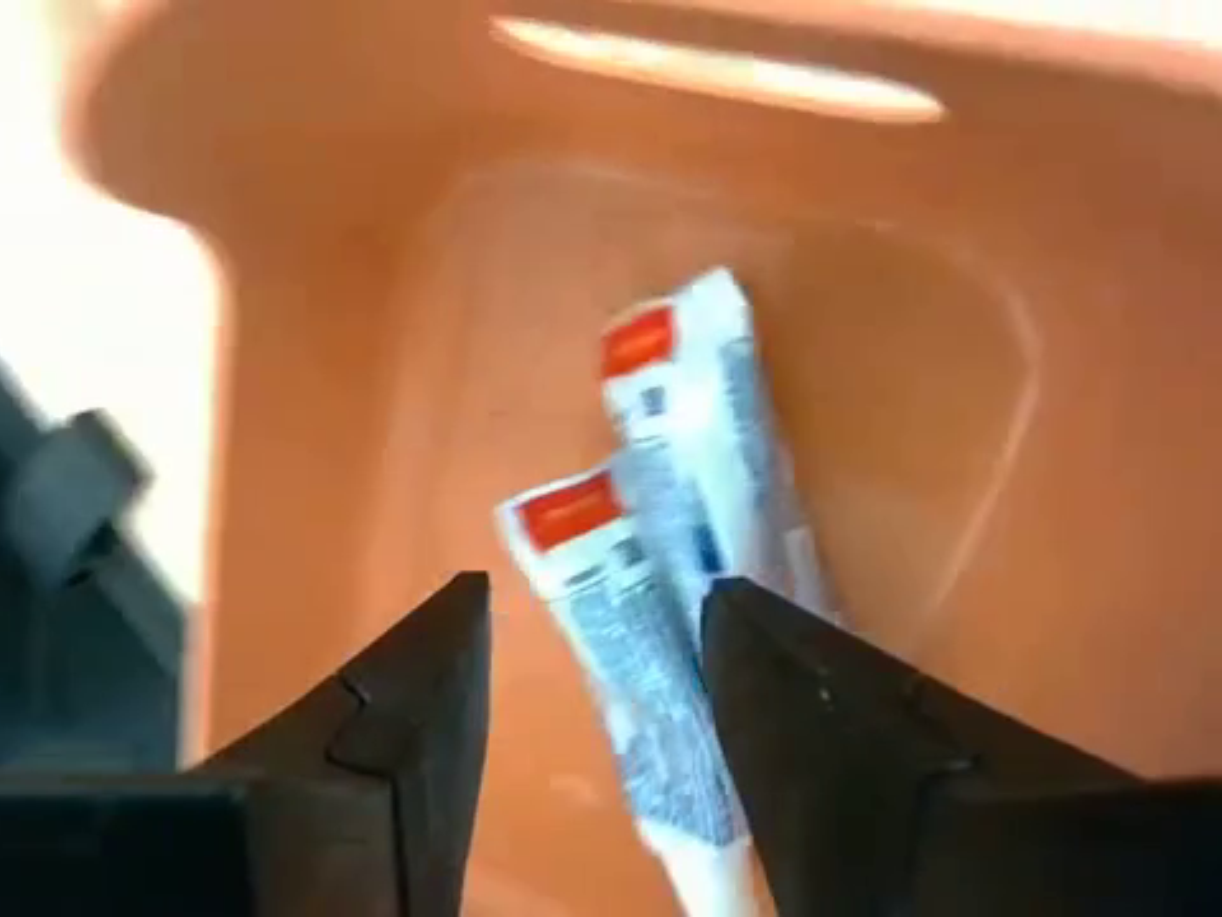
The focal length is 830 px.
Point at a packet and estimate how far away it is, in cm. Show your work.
Location: (703, 462)
Edge pixels: (619, 487), (778, 442)
Apparent span = √((778 - 619)² + (487 - 442)²) = 165 px
Real span ≈ 2.9 cm
Distance = focal length · real span / apparent span = 830 · 2.9 / 165 = 14.6 cm
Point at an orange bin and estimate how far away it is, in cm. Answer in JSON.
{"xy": [1027, 255], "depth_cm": 12.7}
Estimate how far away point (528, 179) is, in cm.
15.8
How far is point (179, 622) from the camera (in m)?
0.237
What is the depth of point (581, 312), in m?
0.160
